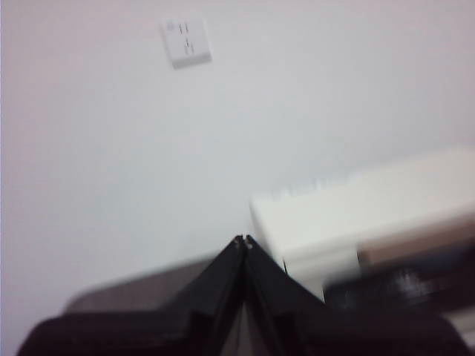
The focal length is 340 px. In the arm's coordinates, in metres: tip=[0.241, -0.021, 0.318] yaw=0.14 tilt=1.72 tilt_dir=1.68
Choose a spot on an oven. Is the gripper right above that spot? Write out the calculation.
Oven: at (371, 215)
Where the gripper would land: below the picture
Gap right in the picture ≈ 0.126 m
Gap up in the picture ≈ 0.246 m
Picture right, in the arm's axes = (cos(yaw), sin(yaw)) = (cos(0.14), sin(0.14)) = (0.990, 0.140)
Picture up, in the arm's axes = (-sin(yaw), cos(yaw)) = (-0.140, 0.990)
Move = gap right × picture right + gap up × picture up = 0.126 × (0.990, 0.140) + 0.246 × (-0.140, 0.990) = (0.090, 0.261) m
New position = tip + move = (0.241, -0.021) + (0.090, 0.261) = (0.331, 0.240) m
Length of the move = √(0.090² + 0.261²) = 0.276 m
Lined up (within 0.02 m)? 0.276 ≥ 0.02, so no
